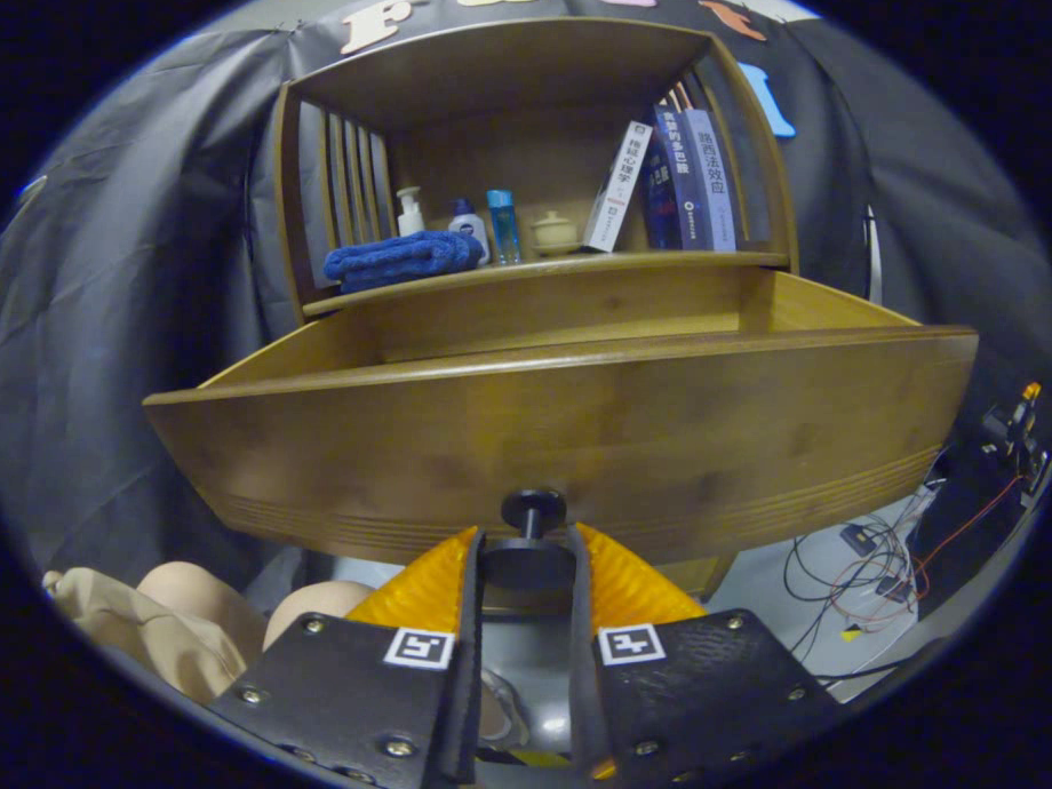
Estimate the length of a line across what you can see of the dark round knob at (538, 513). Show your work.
Physical span ≈ 2.7 cm
Opposite edges: (502, 513), (565, 513)
Span in pixels = 565 − 502 = 63 px
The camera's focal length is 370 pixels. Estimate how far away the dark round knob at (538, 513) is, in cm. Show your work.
Distance = focal length × physical span ÷ span in pixels = 370 × 2.7 ÷ 63 = 15.9 cm
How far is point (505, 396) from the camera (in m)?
0.141
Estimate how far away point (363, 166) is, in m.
0.466
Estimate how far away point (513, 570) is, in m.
0.118
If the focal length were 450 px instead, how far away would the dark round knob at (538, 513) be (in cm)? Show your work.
Distance = focal length × physical span ÷ span in pixels = 450 × 2.7 ÷ 63 = 19.3 cm
